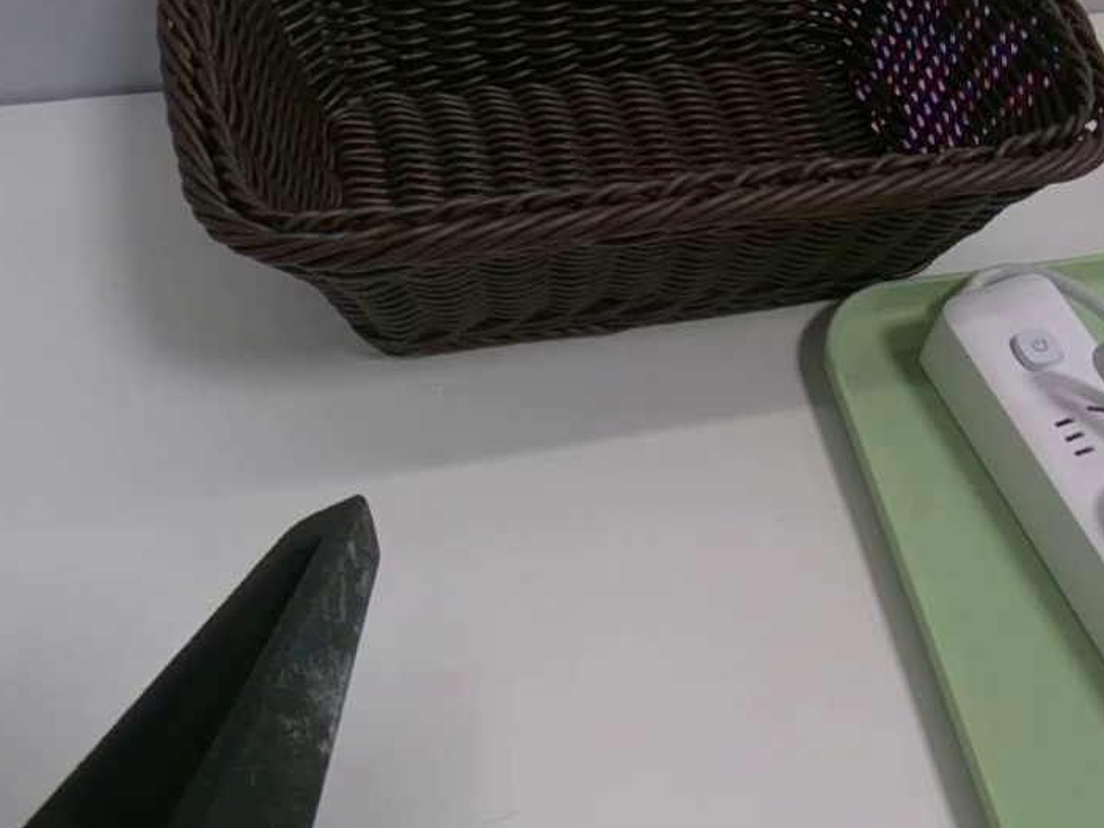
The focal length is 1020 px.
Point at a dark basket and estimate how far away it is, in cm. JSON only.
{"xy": [520, 164], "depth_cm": 41.8}
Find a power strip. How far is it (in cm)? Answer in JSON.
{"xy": [1071, 459], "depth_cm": 34.5}
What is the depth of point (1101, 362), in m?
0.341
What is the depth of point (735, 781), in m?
0.321
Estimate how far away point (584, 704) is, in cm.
32.8
